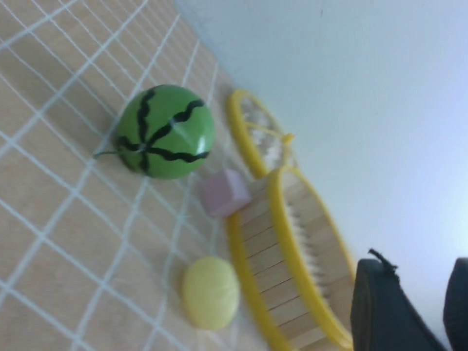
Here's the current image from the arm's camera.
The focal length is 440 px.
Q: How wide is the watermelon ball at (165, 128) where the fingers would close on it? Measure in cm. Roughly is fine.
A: 7 cm
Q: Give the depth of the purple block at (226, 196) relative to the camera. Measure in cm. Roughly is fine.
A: 43 cm
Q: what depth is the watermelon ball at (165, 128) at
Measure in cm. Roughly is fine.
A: 32 cm
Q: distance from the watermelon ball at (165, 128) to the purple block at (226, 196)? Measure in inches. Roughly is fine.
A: 5 in
